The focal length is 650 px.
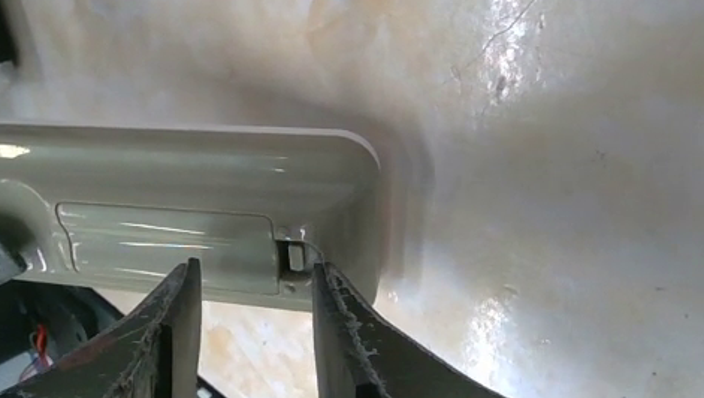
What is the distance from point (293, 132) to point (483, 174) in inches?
1.69

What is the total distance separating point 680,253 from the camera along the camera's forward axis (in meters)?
0.118

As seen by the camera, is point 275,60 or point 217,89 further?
point 217,89

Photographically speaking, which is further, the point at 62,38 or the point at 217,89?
the point at 62,38

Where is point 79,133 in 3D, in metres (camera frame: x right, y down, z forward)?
(-0.067, -0.016, 0.151)

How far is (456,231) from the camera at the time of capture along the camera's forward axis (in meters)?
0.150

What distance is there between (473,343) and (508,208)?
0.039 m

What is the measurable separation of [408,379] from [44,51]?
0.247m

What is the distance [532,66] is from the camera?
123mm

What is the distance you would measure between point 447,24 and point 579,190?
41mm

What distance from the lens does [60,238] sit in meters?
0.159

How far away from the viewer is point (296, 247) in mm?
149

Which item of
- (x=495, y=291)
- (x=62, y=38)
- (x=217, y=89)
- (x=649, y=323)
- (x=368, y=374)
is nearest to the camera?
(x=368, y=374)

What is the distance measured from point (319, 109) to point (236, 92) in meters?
0.033

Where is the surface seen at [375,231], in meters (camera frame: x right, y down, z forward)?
(0.005, 0.007, 0.153)

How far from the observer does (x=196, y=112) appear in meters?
0.204

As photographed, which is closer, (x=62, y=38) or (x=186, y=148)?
(x=186, y=148)

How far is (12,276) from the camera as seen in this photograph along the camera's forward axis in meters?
0.162

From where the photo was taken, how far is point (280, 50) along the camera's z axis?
16.6 cm

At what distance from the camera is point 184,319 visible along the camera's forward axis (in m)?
0.115

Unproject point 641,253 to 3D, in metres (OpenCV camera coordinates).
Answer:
(0.051, 0.010, 0.123)

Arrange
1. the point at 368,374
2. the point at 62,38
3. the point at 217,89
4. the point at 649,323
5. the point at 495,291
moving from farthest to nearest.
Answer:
the point at 62,38 > the point at 217,89 > the point at 495,291 > the point at 649,323 > the point at 368,374

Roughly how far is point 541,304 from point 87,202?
107 mm
